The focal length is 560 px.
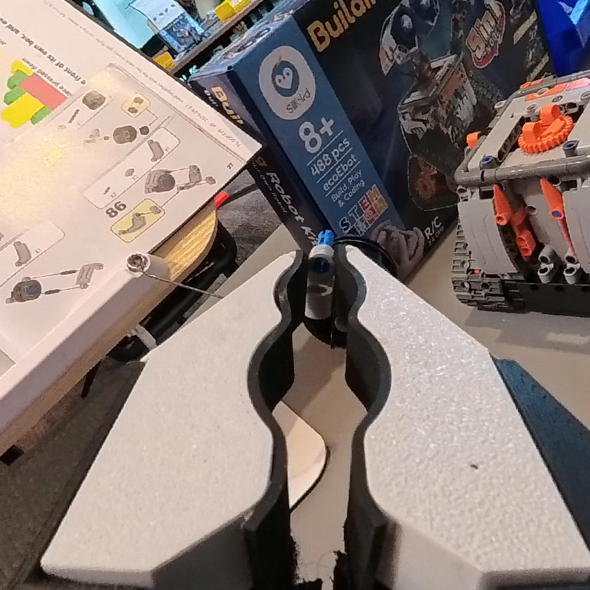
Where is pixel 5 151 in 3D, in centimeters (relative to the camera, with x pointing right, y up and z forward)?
(-18.2, 9.0, 36.7)

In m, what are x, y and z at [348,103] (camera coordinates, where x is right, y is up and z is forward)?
(0.041, 0.139, 0.409)

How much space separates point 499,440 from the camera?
0.254 ft

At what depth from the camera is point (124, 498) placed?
0.07 meters

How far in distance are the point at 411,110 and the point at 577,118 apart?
0.16 metres

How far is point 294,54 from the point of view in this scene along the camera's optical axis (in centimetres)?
37.8

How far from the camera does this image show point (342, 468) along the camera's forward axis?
36.3cm

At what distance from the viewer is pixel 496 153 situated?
12.44 inches

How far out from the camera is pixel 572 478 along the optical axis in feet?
0.23

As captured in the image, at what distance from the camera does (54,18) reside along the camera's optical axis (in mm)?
417

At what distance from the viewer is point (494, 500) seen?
0.227ft

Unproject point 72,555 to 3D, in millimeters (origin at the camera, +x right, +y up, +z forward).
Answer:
(-26, -30, 65)

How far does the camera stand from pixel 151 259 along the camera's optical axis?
32.7 centimetres
